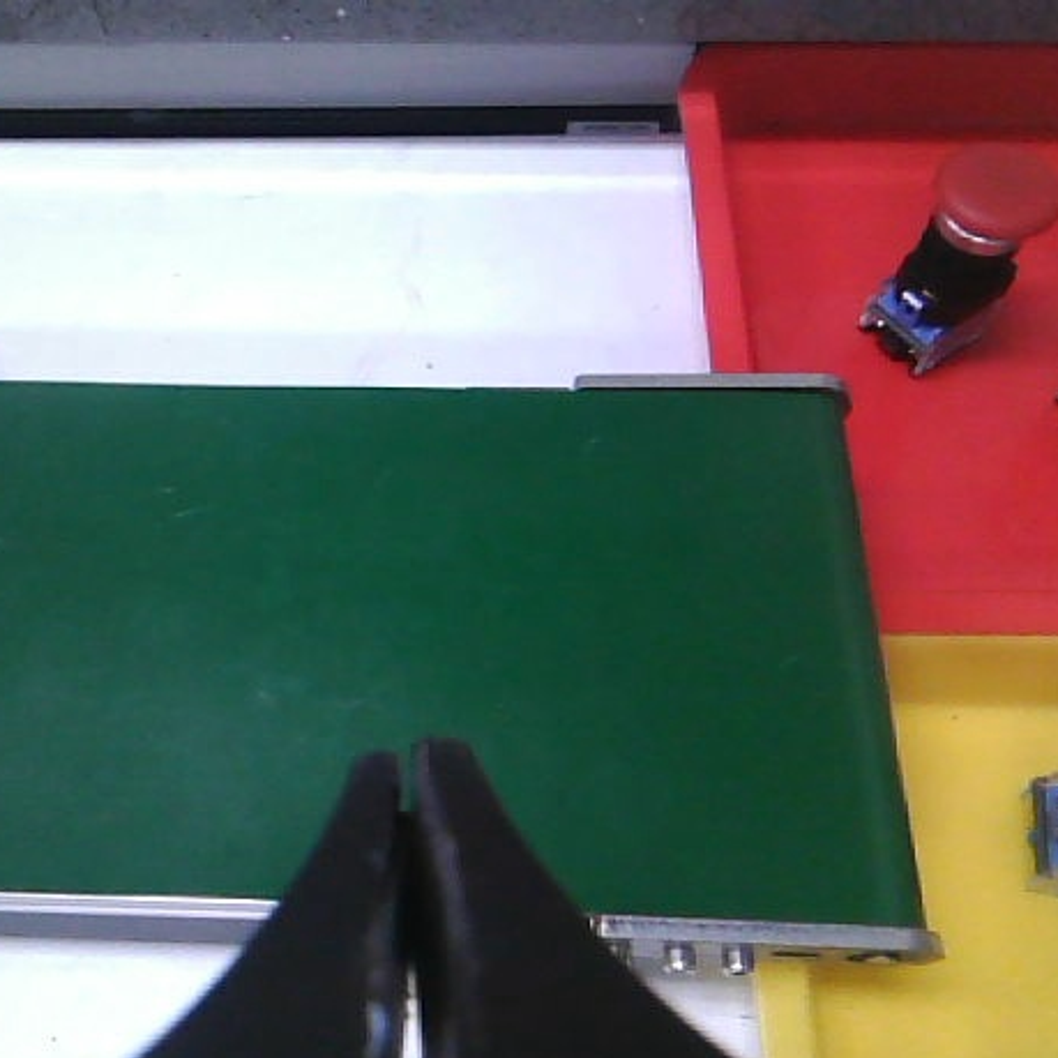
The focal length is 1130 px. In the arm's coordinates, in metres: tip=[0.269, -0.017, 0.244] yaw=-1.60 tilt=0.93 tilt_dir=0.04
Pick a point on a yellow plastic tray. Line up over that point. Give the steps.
Yellow plastic tray: at (1038, 992)
Where the gripper would land: (492, 1052)
Error right in the picture ≈ 0.144 m
Error up in the picture ≈ 0.018 m
Picture right, in the arm's axes = (cos(yaw), sin(yaw)) = (cos(-1.60), sin(-1.60)) = (-0.029, -1.000)
Picture up, in the arm's axes = (-sin(yaw), cos(yaw)) = (1.000, -0.029)
Move = error right * picture right + error up * picture up = 0.144 * (-0.029, -1.000) + 0.018 * (1.000, -0.029) = (0.014, -0.145) m
Target = tip + move = (0.269, -0.017) + (0.014, -0.145) = (0.283, -0.162) m
Length of the move = sqrt(0.014^2 + (-0.145)^2) = 0.146 m
Lined up before the move (within 0.02 m)? 0.146 >= 0.02, so no
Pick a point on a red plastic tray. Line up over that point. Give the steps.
Red plastic tray: at (817, 144)
Where the gripper would land: (492, 1052)
Error right in the picture ≈ 0.147 m
Error up in the picture ≈ 0.332 m
Picture right, in the arm's axes = (cos(yaw), sin(yaw)) = (cos(-1.60), sin(-1.60)) = (-0.029, -1.000)
Picture up, in the arm's axes = (-sin(yaw), cos(yaw)) = (1.000, -0.029)
Move = error right * picture right + error up * picture up = 0.147 * (-0.029, -1.000) + 0.332 * (1.000, -0.029) = (0.328, -0.157) m
Target = tip + move = (0.269, -0.017) + (0.328, -0.157) = (0.597, -0.174) m
Length of the move = sqrt(0.328^2 + (-0.157)^2) = 0.364 m
Lined up before the move (within 0.02 m)? 0.364 >= 0.02, so no
